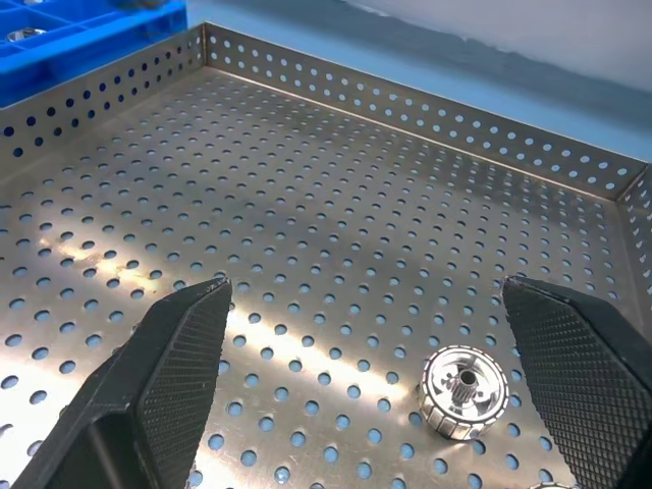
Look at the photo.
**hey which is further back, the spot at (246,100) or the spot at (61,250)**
The spot at (246,100)

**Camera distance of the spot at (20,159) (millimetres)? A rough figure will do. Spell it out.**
Three hundred forty-three millimetres

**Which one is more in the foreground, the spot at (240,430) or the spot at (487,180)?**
The spot at (240,430)

